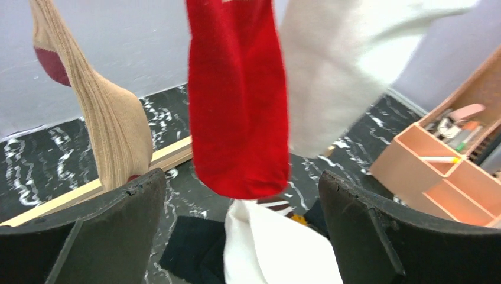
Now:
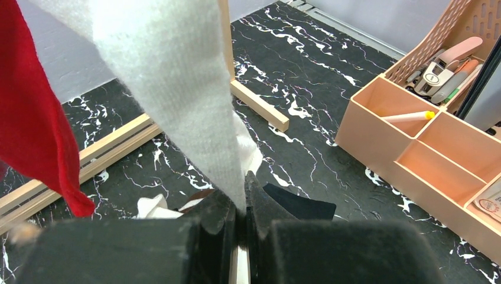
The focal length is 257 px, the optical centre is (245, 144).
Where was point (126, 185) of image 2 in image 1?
[194, 184]
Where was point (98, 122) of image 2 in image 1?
[163, 124]
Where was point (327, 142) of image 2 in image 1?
[362, 170]
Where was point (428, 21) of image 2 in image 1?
[441, 84]
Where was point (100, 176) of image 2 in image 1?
[170, 172]
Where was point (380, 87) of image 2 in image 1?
[415, 133]
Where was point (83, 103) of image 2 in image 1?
[148, 105]
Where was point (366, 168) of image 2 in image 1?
[394, 196]
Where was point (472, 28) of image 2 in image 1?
[475, 97]
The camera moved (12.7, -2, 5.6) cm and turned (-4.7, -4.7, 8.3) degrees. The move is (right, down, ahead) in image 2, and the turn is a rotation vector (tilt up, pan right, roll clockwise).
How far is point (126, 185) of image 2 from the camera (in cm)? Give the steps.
Match in image 1: (194, 184)
Lens distortion: small
Corrected for the turn = (194, 184) rotated by (4.7, 4.7, -8.3) degrees = (221, 168)
Parallax in x = 221 - 126 = 95 px
Pixels from centre = 221 - 245 = -24 px
Depth = (focal length * move right - pixels from centre * move ahead) / parallax = (257 * 12.7 - (-24) * 5.6) / 95 = (3263.9 - (-134.4)) / 95 = 3398.3 / 95 = 35.8 cm
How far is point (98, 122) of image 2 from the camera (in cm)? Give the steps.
Match in image 1: (163, 124)
Lens distortion: small
Corrected for the turn = (163, 124) rotated by (4.7, 4.7, -8.3) degrees = (182, 114)
Parallax in x = 182 - 98 = 84 px
Pixels from centre = 182 - 245 = -63 px
Depth = (focal length * move right - pixels from centre * move ahead) / parallax = (257 * 12.7 - (-63) * 5.6) / 84 = (3263.9 - (-352.8)) / 84 = 3616.7 / 84 = 43.1 cm
